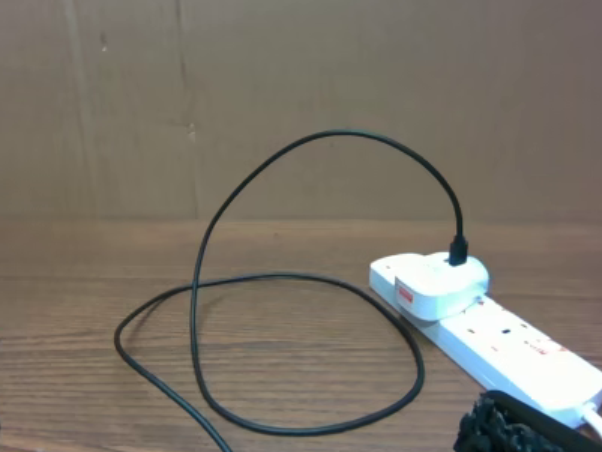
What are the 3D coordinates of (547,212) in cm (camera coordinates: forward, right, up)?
(62.1, 29.1, 1.6)

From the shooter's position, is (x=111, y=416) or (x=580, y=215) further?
(x=580, y=215)

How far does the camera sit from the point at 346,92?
1.895 feet

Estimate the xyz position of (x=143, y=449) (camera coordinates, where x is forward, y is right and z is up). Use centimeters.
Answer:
(30.3, -10.2, -14.6)

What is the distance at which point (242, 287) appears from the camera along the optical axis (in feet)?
1.595

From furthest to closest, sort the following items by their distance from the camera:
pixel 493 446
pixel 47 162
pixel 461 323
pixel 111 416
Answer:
1. pixel 47 162
2. pixel 461 323
3. pixel 111 416
4. pixel 493 446

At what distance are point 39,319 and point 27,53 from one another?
13.78 inches

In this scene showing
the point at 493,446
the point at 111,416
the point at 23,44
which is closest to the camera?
the point at 493,446

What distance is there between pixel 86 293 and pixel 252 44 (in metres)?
0.334

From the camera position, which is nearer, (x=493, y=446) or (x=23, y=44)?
(x=493, y=446)

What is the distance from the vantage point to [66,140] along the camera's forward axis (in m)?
0.615

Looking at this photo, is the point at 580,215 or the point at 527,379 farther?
the point at 580,215

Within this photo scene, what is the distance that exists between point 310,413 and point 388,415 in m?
0.052

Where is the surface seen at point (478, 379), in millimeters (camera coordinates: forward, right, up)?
(365, 126, -110)

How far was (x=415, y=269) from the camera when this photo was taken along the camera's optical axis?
0.412 m

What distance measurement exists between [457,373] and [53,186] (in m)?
0.556

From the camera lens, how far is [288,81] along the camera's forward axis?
57.6 cm

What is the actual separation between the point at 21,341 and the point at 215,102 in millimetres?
345

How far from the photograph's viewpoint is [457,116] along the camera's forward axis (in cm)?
58.3

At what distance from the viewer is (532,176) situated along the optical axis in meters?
0.605

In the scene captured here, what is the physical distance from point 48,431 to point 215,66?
0.427 metres

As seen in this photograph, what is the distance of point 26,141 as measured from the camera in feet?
2.031

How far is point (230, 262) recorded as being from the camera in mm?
533
